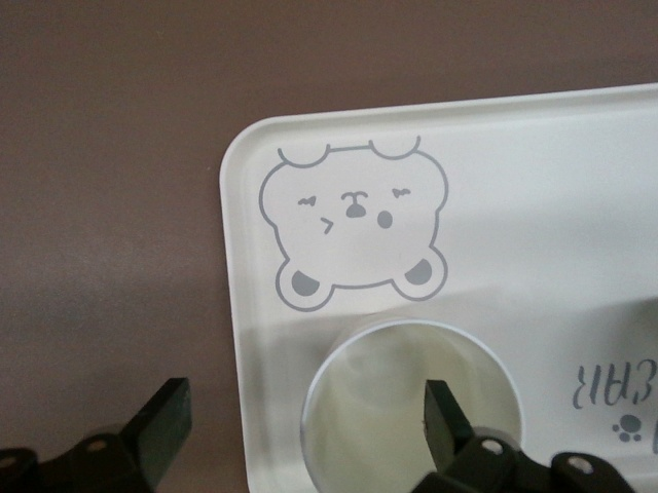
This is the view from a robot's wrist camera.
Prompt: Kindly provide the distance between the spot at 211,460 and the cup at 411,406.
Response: 5 inches

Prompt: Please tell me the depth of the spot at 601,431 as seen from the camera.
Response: 9 inches

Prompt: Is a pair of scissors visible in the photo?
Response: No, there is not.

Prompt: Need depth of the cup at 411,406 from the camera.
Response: 8 inches

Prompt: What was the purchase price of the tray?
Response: The purchase price of the tray cannot be determined from the photo.

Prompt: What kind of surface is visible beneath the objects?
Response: The objects are on a plain, brown, smooth-looking surface.

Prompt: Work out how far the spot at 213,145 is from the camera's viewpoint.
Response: 9 inches

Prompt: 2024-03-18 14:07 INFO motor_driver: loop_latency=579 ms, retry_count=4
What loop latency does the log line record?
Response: The log line records a loop latency of 579 ms.

